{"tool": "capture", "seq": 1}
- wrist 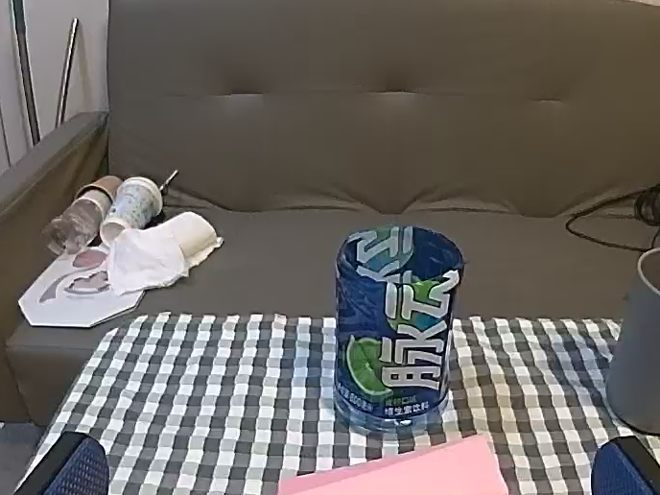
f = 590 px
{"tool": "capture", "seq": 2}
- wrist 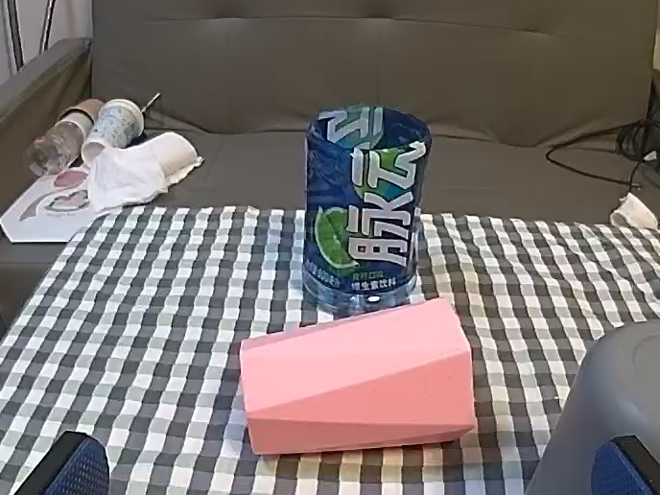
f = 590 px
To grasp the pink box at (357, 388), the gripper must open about 58 mm.
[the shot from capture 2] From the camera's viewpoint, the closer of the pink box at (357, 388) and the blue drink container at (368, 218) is the pink box.
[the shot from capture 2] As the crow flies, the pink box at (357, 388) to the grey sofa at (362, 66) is 954 mm.
